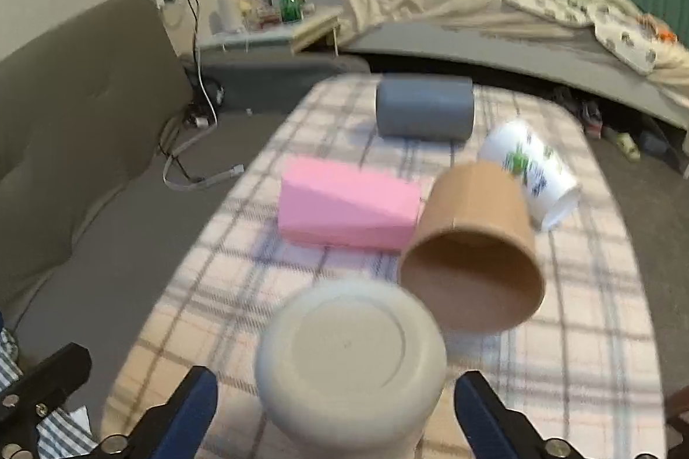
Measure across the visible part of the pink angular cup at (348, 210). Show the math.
Real size ≈ 5.9 cm
Endpoints: (344, 247), (354, 166)
Size in pixels = sqrt((354 - 344)^2 + (247 - 166)^2) = 82 px
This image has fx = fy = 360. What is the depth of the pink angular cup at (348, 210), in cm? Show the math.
Depth = focal length * real size / size in pixels = 360 * 5.9 / 82 = 25.9 cm
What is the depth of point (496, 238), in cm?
25.8
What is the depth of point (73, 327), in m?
0.499
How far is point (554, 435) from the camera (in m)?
0.171
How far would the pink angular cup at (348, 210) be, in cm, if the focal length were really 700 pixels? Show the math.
Depth = focal length * real size / size in pixels = 700 * 5.9 / 82 = 50.4 cm
